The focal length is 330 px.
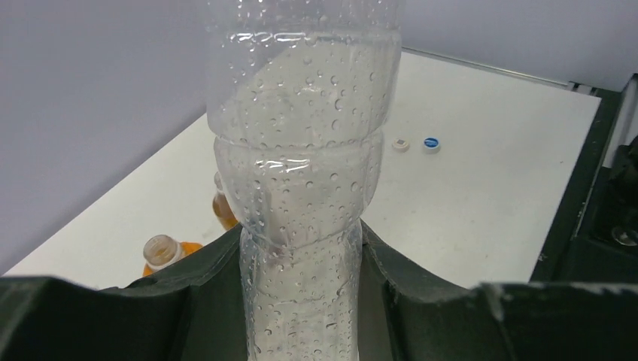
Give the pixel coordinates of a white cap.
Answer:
(400,145)

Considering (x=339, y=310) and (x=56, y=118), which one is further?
(x=56, y=118)

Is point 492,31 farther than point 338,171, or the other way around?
point 492,31

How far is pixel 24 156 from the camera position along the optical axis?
51.7cm

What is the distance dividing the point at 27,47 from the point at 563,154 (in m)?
0.85

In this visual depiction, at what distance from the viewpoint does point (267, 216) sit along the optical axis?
0.332 ft

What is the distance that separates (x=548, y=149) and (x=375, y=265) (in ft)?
1.97

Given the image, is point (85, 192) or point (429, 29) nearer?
point (85, 192)

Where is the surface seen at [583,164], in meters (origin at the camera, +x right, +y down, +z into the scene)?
(0.431, -0.033, 0.521)

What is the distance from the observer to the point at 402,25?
820 mm

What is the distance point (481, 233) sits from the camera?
0.47 meters

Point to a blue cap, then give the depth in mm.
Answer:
[430,144], 584 mm

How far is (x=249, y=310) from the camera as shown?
0.12 meters

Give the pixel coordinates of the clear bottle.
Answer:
[301,189]

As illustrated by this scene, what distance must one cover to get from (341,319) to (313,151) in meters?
0.06

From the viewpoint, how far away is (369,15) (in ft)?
0.28

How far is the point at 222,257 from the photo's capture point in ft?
0.30

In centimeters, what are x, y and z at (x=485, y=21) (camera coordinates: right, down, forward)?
(36.4, -35.2, 69.6)

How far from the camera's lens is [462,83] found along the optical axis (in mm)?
686

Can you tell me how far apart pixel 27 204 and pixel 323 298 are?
25.97 inches

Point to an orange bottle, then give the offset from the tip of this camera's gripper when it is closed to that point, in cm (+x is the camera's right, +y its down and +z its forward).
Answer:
[162,255], offset (-13.3, 4.6, 13.8)
